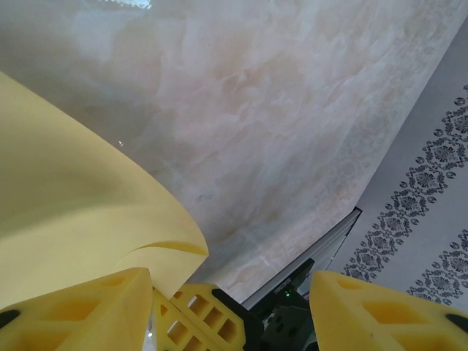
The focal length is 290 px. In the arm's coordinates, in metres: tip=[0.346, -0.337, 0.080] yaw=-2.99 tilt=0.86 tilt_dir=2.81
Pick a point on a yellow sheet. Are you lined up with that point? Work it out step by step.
Yellow sheet: at (85, 216)
Going straight down, the gripper lands at: (136, 190)
Offset right in the picture ≈ -0.021 m
Offset up in the picture ≈ -0.001 m
Picture right, in the arm's axes = (cos(yaw), sin(yaw)) = (cos(-2.99), sin(-2.99)) = (-0.989, -0.151)
Picture up, in the arm's axes = (-sin(yaw), cos(yaw)) = (0.151, -0.989)
Move = offset right × picture right + offset up × picture up = -0.021 × (-0.989, -0.151) + (-0.001) × (0.151, -0.989) = (0.021, 0.004) m
Target = tip + move = (0.346, -0.337) + (0.021, 0.004) = (0.367, -0.333) m
Length of the move = √(0.021² + 0.004²) = 0.021 m
Lined up (within 0.02 m)? 0.021 ≥ 0.02, so no
